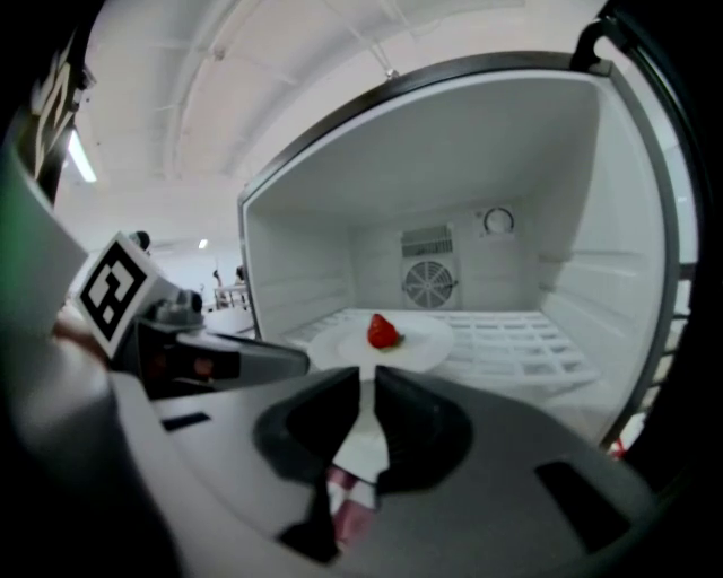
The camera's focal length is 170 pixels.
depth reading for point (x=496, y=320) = 19 cm
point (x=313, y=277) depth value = 29 cm
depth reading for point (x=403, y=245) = 29 cm
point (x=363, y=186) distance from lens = 18 cm
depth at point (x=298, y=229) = 26 cm
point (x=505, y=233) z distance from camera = 20 cm
